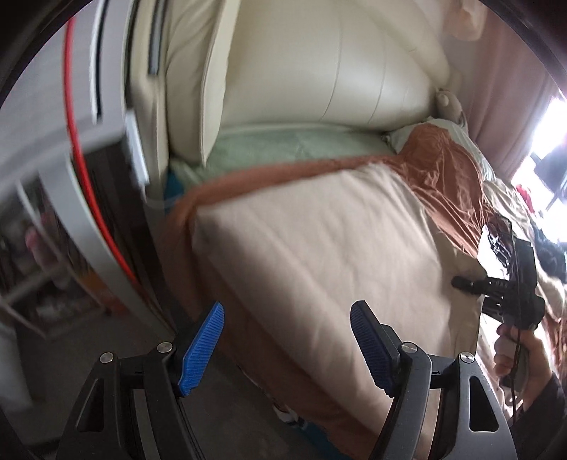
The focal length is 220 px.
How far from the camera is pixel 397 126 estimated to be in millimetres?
647

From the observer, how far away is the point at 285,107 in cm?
36.2

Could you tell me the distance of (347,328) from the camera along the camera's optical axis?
13.2 centimetres

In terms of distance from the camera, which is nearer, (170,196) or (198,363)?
(198,363)

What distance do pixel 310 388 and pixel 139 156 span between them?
299 mm

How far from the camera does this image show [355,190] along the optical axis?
0.761ft

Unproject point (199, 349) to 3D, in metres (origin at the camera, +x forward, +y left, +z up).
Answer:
(0.077, 0.035, -0.042)

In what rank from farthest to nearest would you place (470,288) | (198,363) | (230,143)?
1. (230,143)
2. (470,288)
3. (198,363)

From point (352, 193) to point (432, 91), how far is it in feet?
3.349

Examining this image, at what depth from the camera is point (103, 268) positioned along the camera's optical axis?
0.628ft

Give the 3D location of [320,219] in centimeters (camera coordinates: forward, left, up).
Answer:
(18.0, -2.9, 2.2)

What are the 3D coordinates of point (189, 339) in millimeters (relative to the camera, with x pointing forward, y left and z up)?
(76, 39, -38)

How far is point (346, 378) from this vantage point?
0.118 metres

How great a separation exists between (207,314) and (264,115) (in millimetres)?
382

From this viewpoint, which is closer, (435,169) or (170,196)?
(170,196)

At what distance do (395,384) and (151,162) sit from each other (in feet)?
1.014

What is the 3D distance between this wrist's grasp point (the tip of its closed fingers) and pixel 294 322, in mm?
17

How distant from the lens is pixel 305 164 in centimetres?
32.2

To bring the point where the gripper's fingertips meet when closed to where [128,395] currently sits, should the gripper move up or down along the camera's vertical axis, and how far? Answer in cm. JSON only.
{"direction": "down", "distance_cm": 2.3}

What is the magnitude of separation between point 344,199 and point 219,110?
214 millimetres

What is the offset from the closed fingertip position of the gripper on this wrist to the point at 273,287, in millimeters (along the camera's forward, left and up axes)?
(11, 8, 7)

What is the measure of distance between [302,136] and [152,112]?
0.315 metres

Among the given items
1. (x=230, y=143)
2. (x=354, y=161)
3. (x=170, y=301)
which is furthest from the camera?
(x=170, y=301)

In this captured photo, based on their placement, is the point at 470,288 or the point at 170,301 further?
the point at 170,301

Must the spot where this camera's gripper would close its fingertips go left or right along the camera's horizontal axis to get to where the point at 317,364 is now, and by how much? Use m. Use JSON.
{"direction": "right", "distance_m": 0.022}

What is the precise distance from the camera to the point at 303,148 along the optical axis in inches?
15.27

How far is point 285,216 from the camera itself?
6.55 inches
